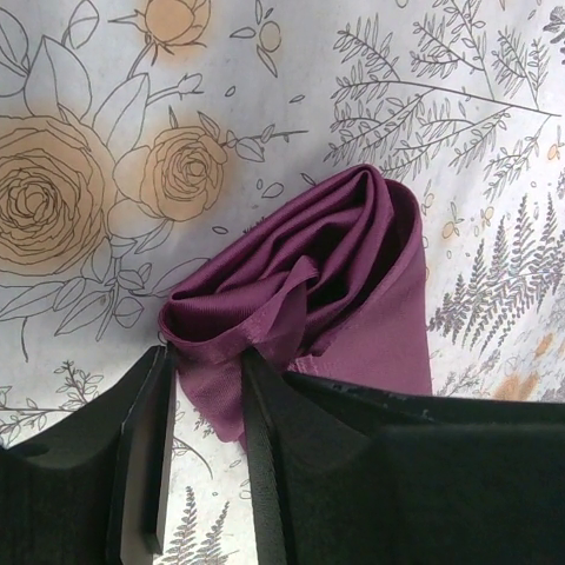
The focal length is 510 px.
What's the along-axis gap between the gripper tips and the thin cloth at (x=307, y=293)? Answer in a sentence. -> Measured along the approach axis, the fingertips are short of the thin cloth by 1.3 centimeters.
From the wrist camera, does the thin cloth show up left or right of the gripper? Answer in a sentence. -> To center on the thin cloth, the arm must translate right.
